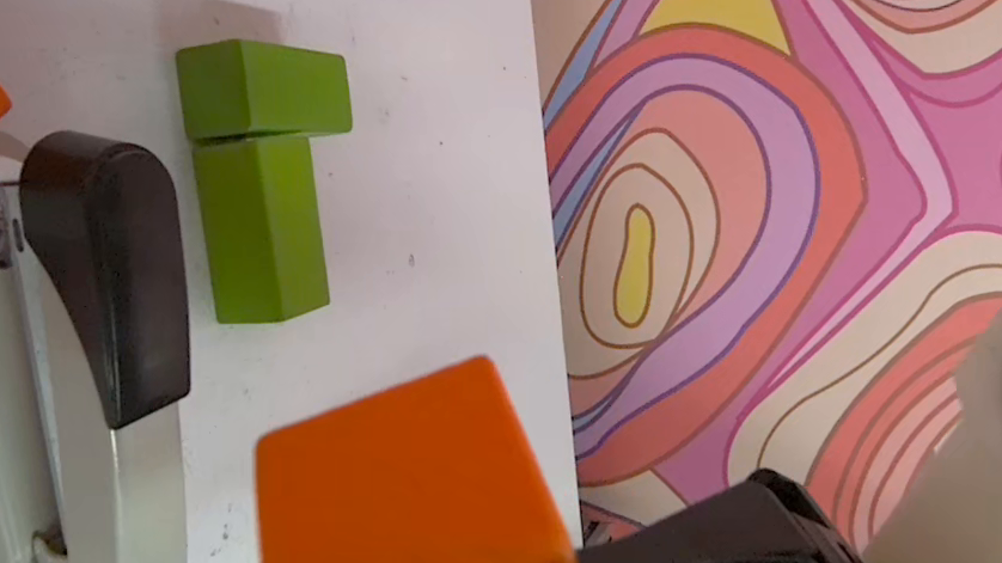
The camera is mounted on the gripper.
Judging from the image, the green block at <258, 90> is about 6.3cm long.
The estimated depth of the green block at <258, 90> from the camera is 27.6cm.
